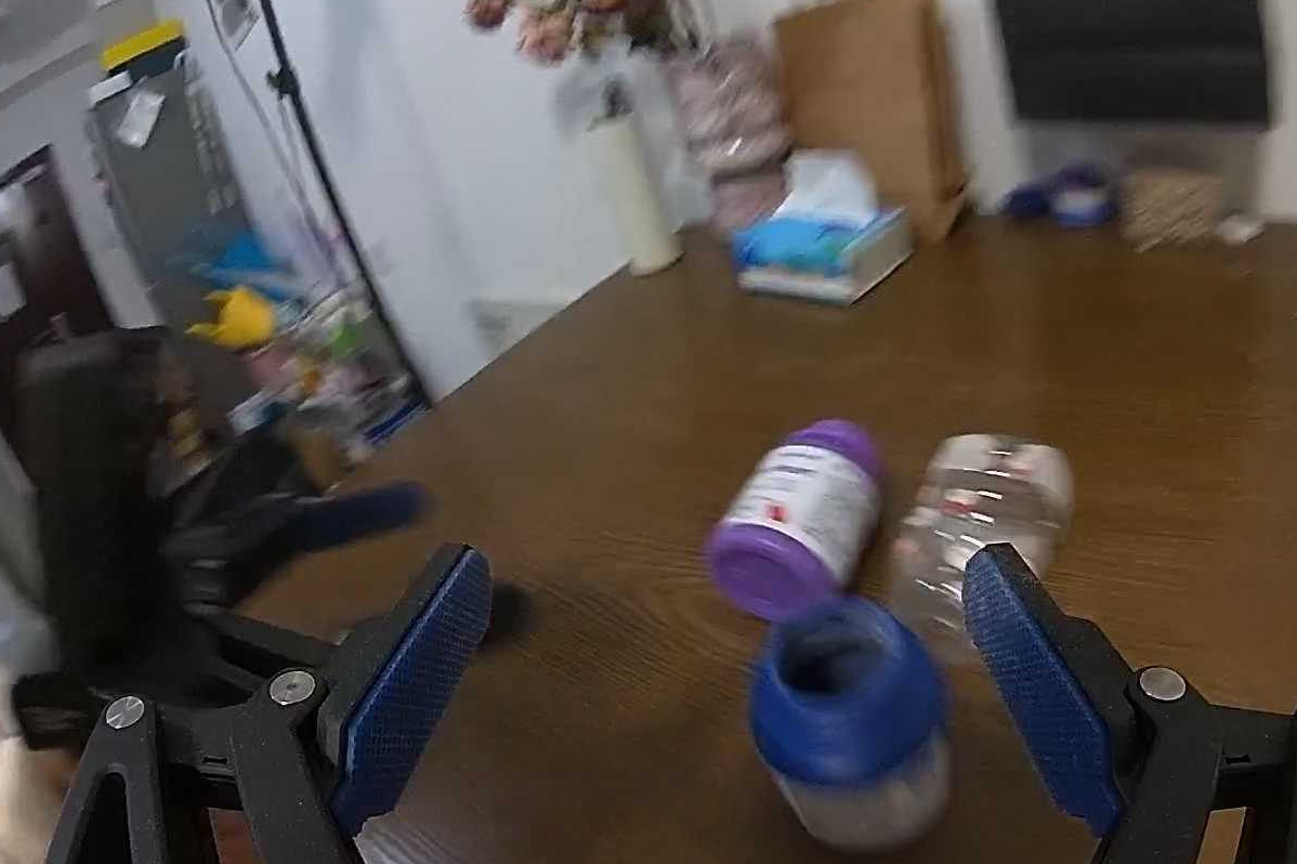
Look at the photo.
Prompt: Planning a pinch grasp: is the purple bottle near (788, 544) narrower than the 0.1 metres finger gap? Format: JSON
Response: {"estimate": true}

